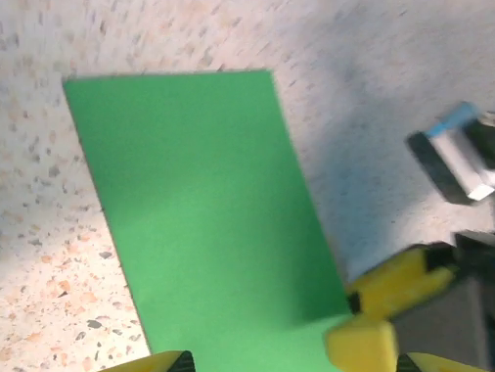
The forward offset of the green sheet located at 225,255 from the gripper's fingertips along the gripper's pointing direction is 8.8 cm.
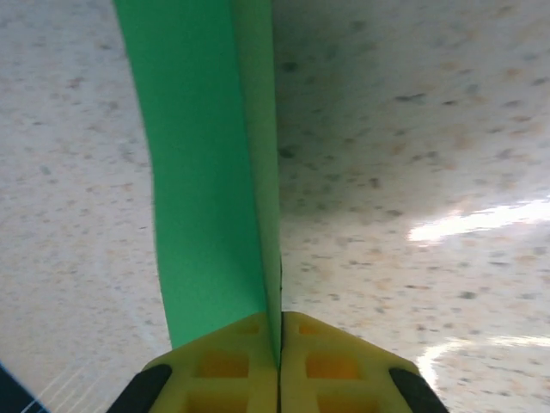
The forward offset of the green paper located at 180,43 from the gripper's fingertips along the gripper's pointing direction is 4.8 cm.
